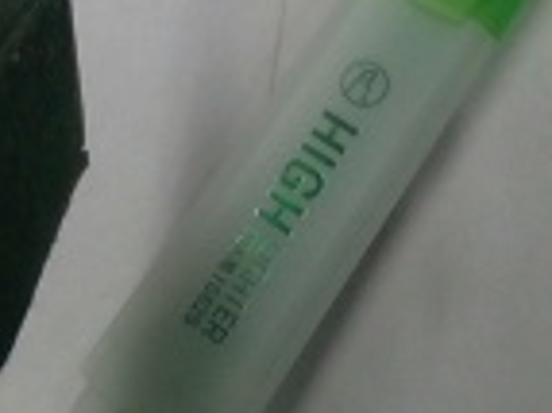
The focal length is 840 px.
The distance of the green highlighter at (349,117) from the spot at pixel (194,299) is about 3cm.
In camera coordinates, the spot at pixel (303,21) has a depth of 14cm.
The distance from the camera to the green highlighter at (349,117) is 12cm.
The distance from the spot at pixel (48,191) to the spot at pixel (299,210) is 4cm.
